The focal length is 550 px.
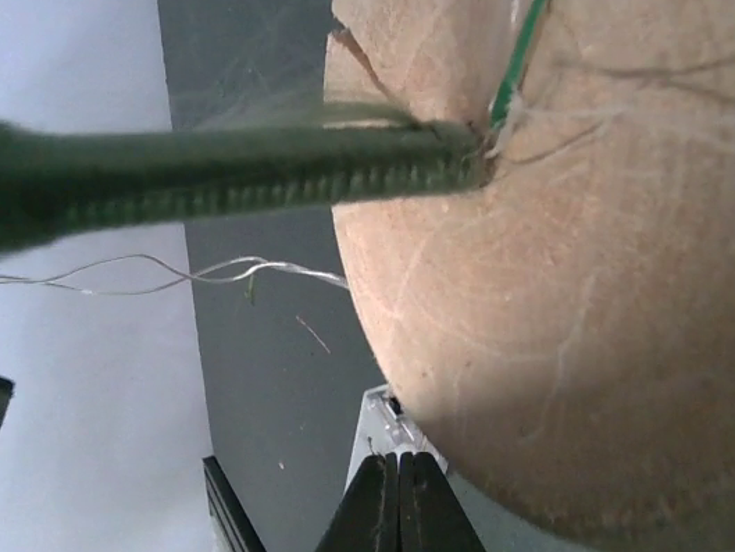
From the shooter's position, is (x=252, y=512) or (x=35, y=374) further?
(x=35, y=374)

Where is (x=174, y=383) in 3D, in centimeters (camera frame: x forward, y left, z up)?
(62.2, 22.0, -12.2)

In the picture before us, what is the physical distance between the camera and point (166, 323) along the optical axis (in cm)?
60.8

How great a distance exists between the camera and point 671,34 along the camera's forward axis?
0.043 metres

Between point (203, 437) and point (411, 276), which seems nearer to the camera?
point (411, 276)

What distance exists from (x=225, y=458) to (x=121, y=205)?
0.533m

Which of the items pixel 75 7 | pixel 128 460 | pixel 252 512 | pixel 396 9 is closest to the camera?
pixel 396 9

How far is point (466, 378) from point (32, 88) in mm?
584

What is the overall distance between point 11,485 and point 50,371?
0.125m

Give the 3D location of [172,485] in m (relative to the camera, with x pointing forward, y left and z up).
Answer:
(0.641, 0.231, -0.249)

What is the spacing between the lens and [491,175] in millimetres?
63

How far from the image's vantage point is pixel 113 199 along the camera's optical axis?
47 mm

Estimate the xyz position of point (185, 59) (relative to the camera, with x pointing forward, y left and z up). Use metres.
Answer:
(0.430, 0.141, 0.168)

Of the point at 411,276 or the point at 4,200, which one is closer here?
the point at 4,200

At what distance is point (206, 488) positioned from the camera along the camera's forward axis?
26.17 inches

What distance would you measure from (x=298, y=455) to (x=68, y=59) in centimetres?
45.0

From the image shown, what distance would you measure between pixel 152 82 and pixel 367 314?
1.831 feet

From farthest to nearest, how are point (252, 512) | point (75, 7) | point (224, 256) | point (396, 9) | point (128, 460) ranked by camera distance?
point (128, 460), point (75, 7), point (252, 512), point (224, 256), point (396, 9)

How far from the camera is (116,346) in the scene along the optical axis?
58.7 centimetres

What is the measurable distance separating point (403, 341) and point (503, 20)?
48mm

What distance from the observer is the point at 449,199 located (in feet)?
0.233

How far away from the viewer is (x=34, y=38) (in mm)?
514

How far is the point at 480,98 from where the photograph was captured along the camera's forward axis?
0.063 meters
